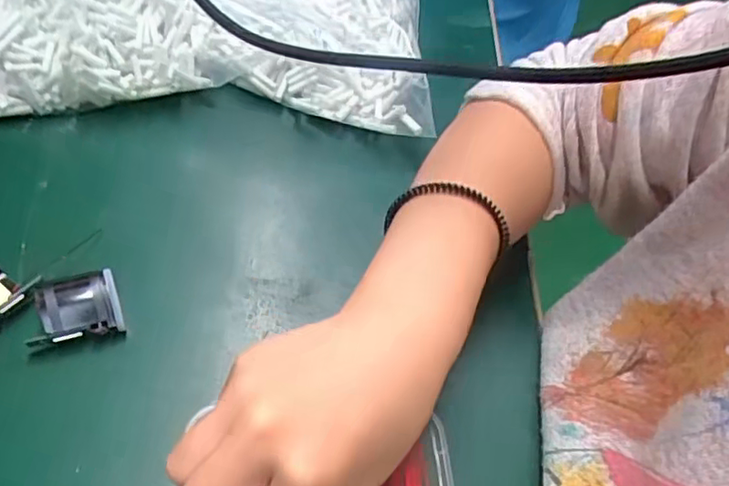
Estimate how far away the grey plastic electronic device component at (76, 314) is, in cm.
32.0
